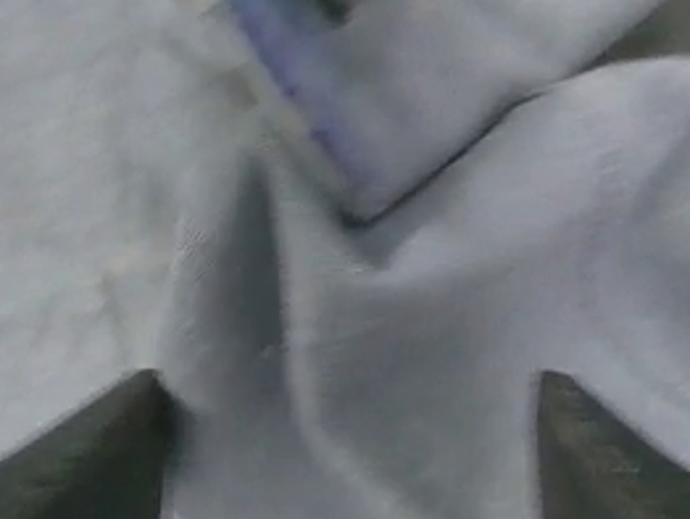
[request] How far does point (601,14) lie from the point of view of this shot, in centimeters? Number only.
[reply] 17.4
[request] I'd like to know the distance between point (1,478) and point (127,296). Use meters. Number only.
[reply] 0.166
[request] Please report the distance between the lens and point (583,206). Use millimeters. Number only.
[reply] 165
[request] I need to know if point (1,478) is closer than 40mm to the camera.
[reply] No
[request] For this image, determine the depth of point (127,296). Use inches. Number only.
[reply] 10.6
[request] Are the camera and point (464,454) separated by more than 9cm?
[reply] Yes
